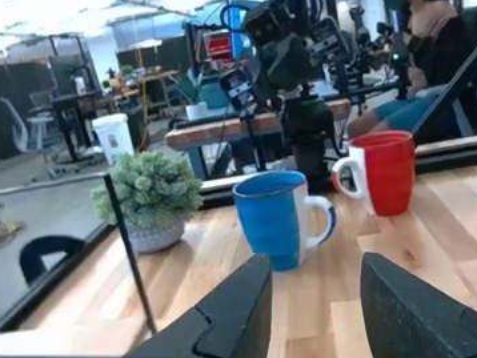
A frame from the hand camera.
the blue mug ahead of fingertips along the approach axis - 34.3 cm
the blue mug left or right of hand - left
